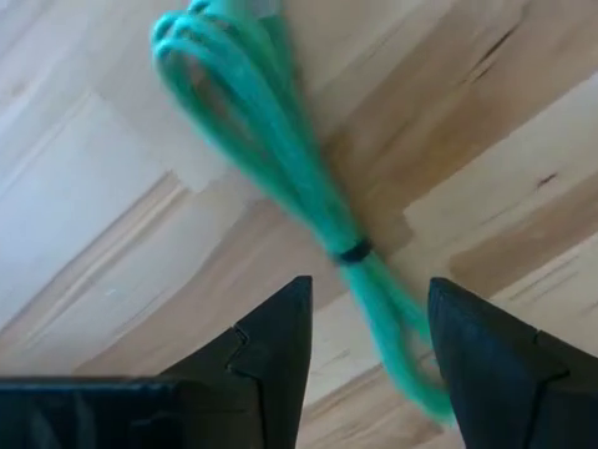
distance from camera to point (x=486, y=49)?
about 10.4 cm
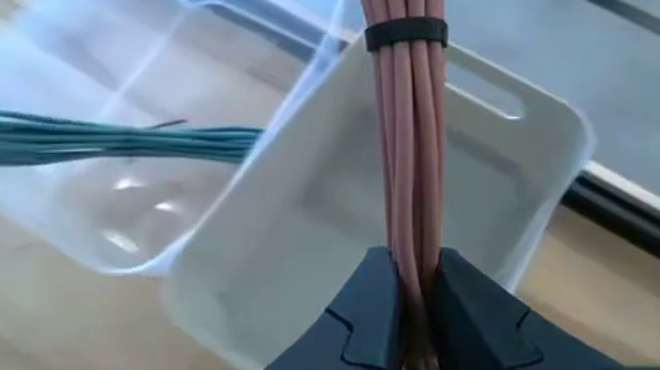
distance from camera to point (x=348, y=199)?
about 30.5 cm
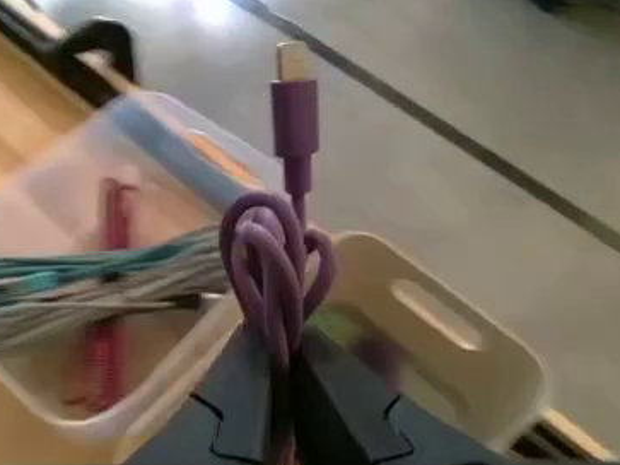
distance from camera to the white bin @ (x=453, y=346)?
about 33.5 cm
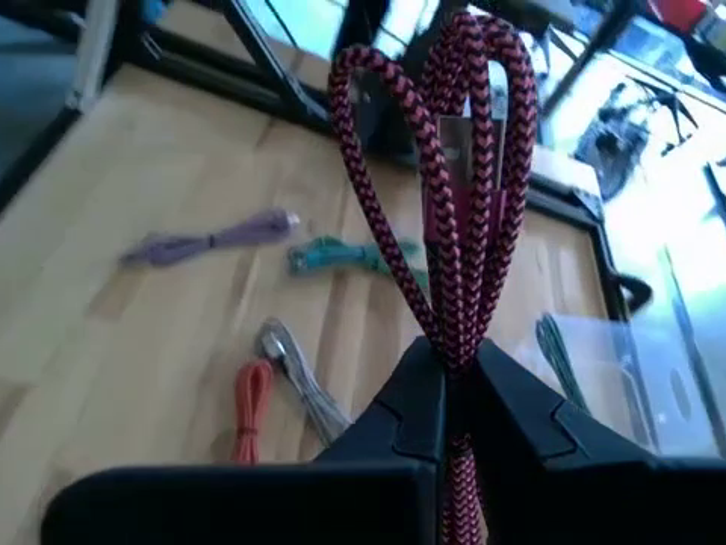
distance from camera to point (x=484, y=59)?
about 8.0 cm
